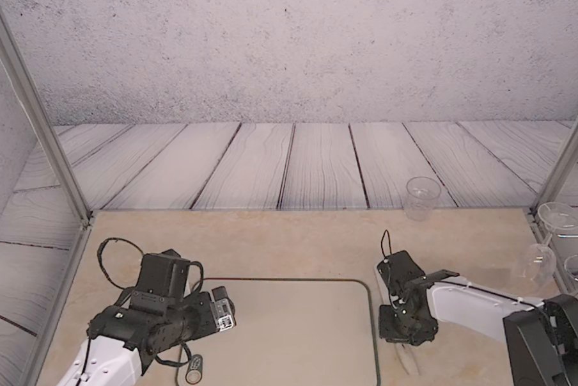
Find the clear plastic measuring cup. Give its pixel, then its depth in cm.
(422, 191), 122.1 cm
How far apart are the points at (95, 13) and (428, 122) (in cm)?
71.6
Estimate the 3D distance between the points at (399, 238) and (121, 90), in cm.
71.9
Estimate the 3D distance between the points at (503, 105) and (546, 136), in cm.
14.7
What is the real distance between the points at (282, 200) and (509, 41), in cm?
60.9
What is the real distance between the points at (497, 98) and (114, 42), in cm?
79.9
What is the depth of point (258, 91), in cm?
102.7
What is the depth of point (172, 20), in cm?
91.5
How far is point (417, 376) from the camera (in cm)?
94.5
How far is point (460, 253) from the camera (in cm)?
115.9
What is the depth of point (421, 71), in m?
0.990
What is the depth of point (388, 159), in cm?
115.5
